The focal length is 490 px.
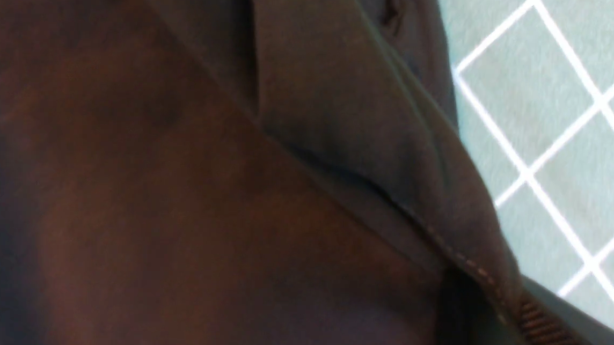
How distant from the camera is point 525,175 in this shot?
18.1 centimetres

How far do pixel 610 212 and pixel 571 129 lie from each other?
0.04 metres

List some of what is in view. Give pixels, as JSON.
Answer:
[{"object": "shirt", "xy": [329, 114]}]

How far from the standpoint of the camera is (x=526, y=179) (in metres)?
0.18

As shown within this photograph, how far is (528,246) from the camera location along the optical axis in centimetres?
18.4

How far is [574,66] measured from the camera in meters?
0.18

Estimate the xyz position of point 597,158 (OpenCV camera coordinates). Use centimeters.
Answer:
(11.1, -0.5, 18.6)

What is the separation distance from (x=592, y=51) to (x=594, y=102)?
1.9 cm

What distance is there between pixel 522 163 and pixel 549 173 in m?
0.01

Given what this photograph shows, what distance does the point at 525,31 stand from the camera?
17.3 centimetres

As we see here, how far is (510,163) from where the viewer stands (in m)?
0.18

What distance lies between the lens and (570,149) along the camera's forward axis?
183mm

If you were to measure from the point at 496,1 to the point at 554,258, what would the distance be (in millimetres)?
98

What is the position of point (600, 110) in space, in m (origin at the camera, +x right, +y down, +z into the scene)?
(0.110, -0.023, 0.184)

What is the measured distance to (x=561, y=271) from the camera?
188mm
